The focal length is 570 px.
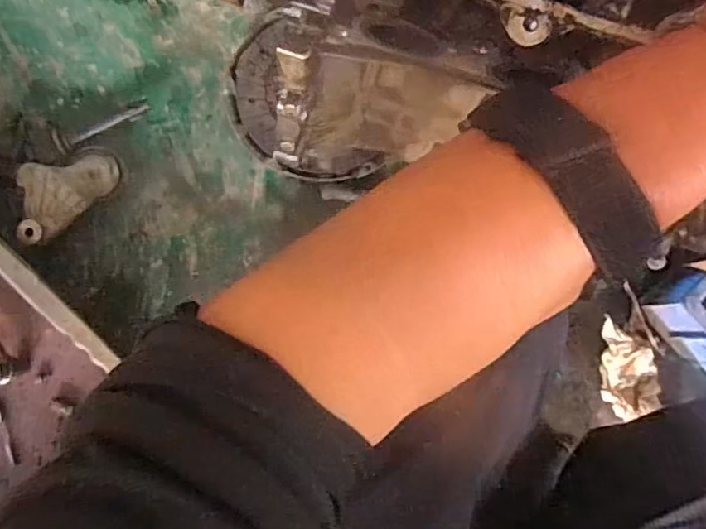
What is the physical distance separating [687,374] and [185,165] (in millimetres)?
669

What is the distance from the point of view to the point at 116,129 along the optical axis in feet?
2.284

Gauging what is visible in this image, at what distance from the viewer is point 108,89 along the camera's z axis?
715 mm

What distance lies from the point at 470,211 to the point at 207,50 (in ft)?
2.191

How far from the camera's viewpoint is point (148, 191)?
70.2 cm

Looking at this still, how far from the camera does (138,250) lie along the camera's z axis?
2.295ft

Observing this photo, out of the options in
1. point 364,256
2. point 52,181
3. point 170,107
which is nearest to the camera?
point 364,256

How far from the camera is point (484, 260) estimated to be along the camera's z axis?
16.6 centimetres

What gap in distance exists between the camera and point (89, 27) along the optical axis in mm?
725

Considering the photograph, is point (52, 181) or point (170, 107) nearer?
point (52, 181)

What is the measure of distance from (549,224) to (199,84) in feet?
2.175

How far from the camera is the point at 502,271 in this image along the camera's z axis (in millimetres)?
167

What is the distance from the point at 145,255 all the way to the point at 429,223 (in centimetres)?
60.7

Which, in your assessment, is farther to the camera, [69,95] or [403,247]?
[69,95]

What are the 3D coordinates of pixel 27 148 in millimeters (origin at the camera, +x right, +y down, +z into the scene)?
(-404, -144, 670)

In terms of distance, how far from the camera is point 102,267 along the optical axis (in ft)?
2.251

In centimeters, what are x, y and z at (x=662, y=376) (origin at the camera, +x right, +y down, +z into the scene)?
(36.8, 12.8, 74.3)

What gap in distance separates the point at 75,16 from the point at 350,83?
483mm

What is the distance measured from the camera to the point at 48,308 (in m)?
0.586

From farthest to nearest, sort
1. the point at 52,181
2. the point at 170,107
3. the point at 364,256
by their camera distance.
the point at 170,107 → the point at 52,181 → the point at 364,256

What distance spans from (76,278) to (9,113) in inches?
9.42

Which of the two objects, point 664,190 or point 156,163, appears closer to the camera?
point 664,190

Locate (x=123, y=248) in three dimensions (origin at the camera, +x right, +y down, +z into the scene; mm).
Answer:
(-286, -21, 693)
